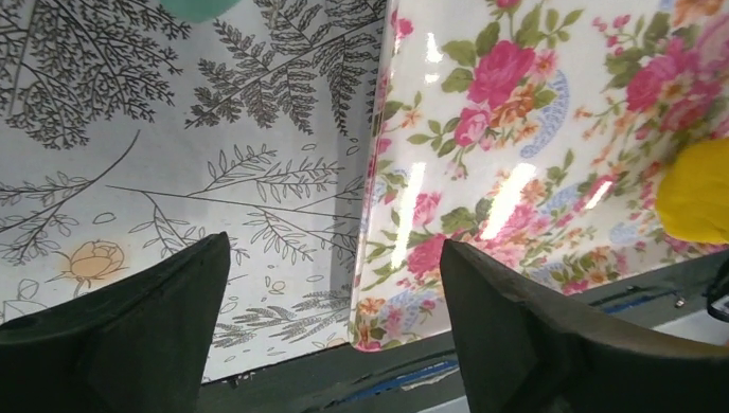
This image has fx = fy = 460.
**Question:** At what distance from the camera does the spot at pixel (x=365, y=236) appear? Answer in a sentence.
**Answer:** The camera is 18.3 centimetres from the spot at pixel (x=365, y=236).

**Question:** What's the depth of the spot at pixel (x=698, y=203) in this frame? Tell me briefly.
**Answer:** Roughly 22.5 centimetres from the viewpoint.

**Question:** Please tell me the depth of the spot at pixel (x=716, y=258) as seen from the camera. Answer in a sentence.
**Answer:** That's 36.7 centimetres.

